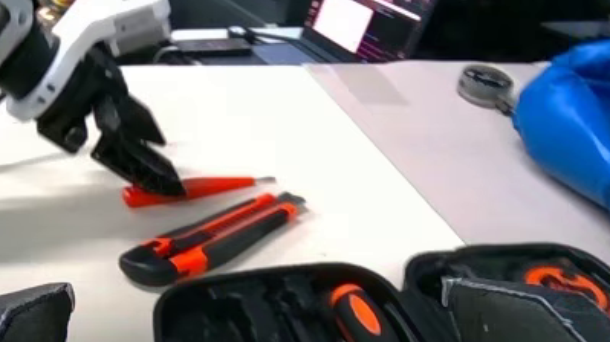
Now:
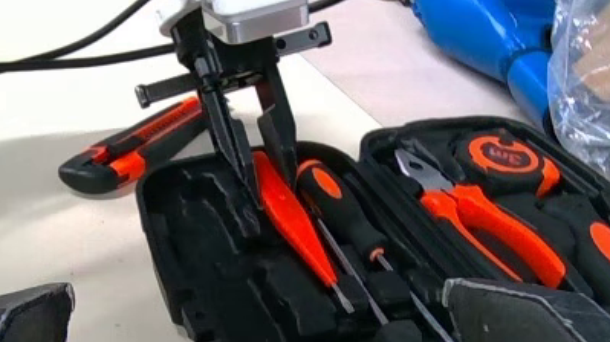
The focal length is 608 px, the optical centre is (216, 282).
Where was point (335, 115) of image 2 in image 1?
[415, 227]
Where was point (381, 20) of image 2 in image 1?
[478, 129]
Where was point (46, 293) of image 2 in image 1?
on the gripper
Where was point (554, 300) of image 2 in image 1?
on the gripper
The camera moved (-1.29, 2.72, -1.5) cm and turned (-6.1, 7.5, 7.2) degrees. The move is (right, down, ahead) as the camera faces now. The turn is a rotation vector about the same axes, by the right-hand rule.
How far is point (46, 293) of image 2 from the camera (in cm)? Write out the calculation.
Match in image 1: it moves with the camera, so can't triangulate
Depth ≈ 8.8 cm
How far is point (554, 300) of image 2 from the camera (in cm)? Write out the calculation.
Match in image 1: it moves with the camera, so can't triangulate
Depth ≈ 7.4 cm
